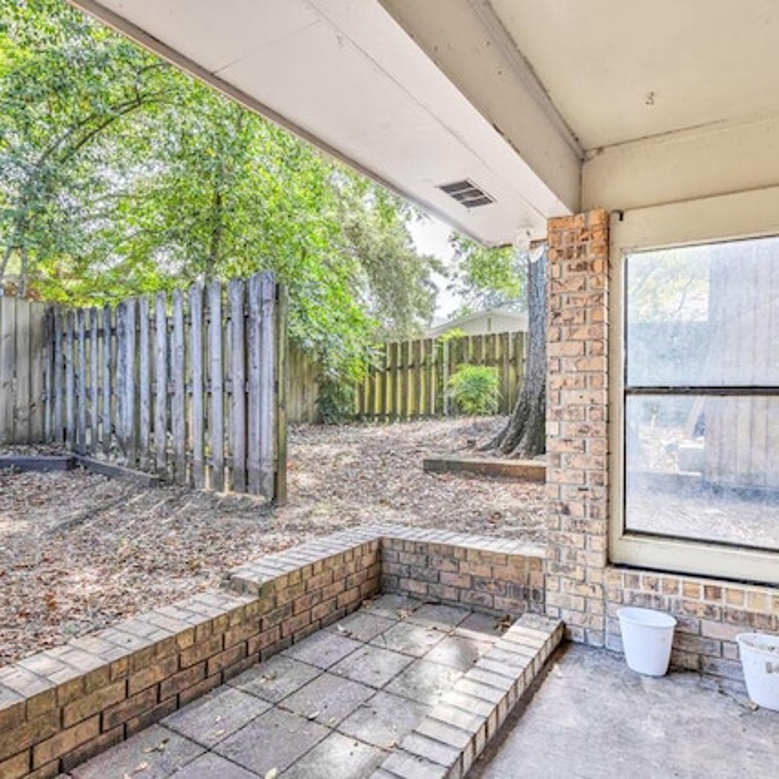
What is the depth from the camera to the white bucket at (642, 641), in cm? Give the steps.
Opposite edges: (646, 608), (646, 676)
Physical size across the view ≈ 28.5 cm
Size in pixels = 676 - 608 = 68 px
Focal length ≈ 540 px
Distance from the camera = focal length * physical size / size in pixels = 540 * 28.5 / 68 = 226.3 cm
